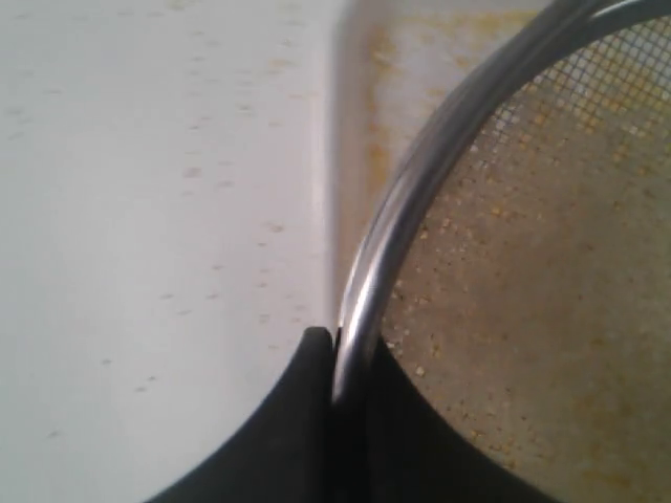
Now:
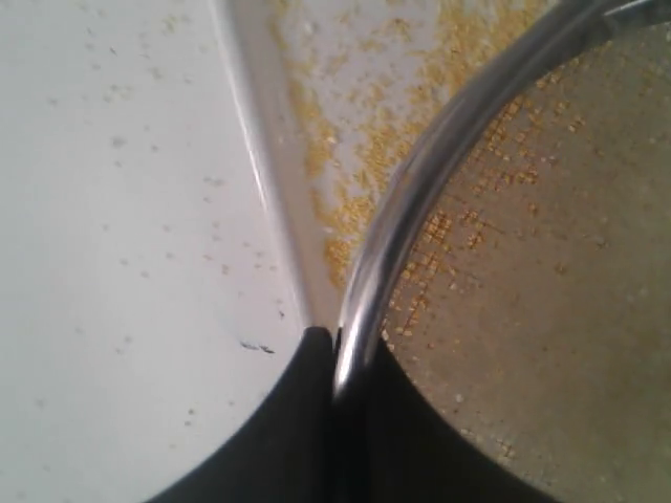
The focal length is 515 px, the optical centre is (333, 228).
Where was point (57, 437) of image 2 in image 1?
[53, 476]
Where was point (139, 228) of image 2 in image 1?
[168, 273]
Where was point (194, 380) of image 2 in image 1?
[200, 434]
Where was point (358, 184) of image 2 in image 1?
hidden
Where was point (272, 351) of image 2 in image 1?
hidden
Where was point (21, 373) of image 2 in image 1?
[28, 406]
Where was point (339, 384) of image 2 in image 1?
moved
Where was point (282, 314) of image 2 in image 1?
hidden
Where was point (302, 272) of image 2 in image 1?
hidden
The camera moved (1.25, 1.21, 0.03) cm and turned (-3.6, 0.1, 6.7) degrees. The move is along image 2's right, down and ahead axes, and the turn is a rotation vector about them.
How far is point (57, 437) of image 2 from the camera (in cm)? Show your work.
Same point in image 1: (53, 476)
Lens distortion: small
Corrected for the turn = (53, 476) rotated by (3.6, -0.1, -6.7) degrees = (88, 467)
Disparity in x = 88 - 57 = 31 px
Pixels from centre = 88 - 333 = -245 px
Depth = (focal length × move right - pixels from centre × move ahead) / disparity = (515 × 1.25 - (-245) × 0.03) / 31 = (643.75 - (-7.35)) / 31 = 651.1 / 31 = 21.0 cm
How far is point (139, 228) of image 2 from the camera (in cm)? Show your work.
Same point in image 1: (168, 273)
Lens distortion: small
Corrected for the turn = (168, 273) rotated by (3.6, -0.1, -6.7) degrees = (172, 260)
Disparity in x = 172 - 139 = 33 px
Pixels from centre = 172 - 333 = -161 px
Depth = (focal length × move right - pixels from centre × move ahead) / disparity = (515 × 1.25 - (-161) × 0.03) / 33 = (643.75 - (-4.83)) / 33 = 648.58 / 33 = 19.7 cm
